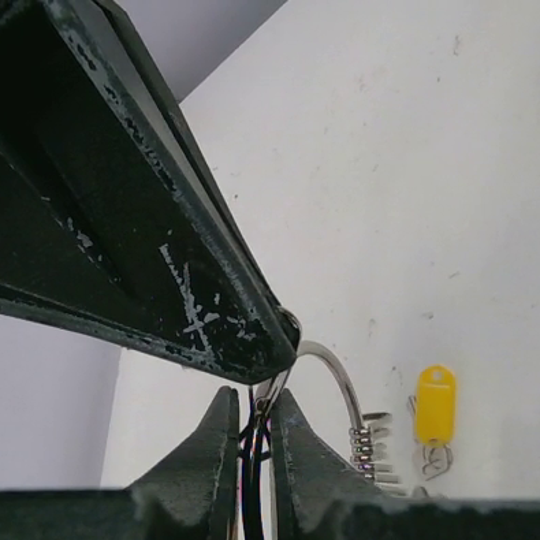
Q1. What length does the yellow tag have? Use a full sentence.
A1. Measured end to end, the yellow tag is approximately 0.048 m.

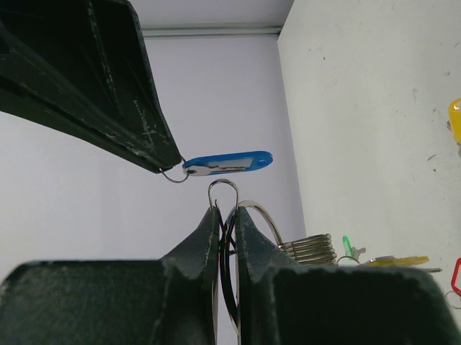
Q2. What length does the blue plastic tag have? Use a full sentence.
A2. Measured end to end, the blue plastic tag is approximately 0.046 m.

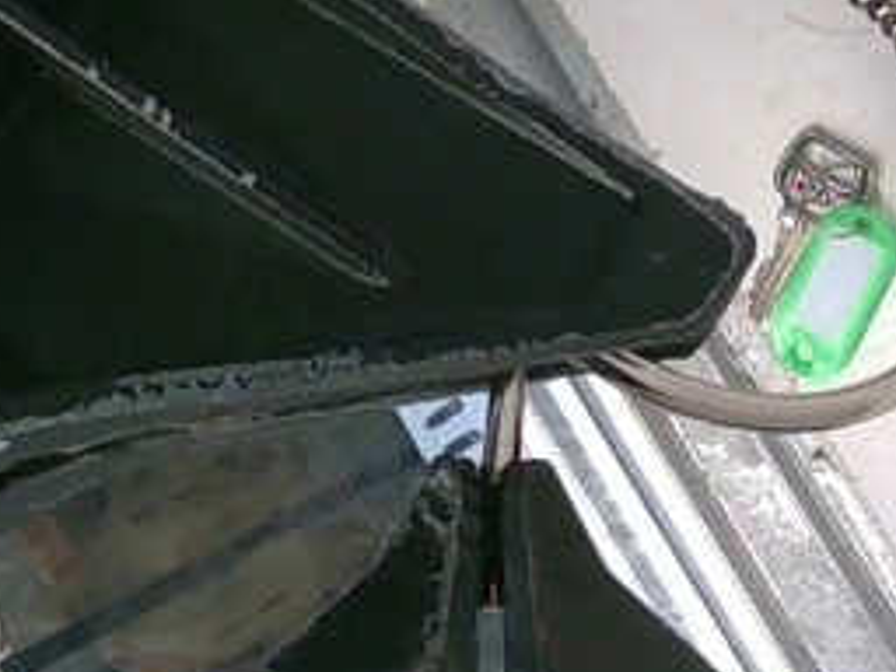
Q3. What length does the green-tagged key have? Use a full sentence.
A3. Measured end to end, the green-tagged key is approximately 0.048 m.

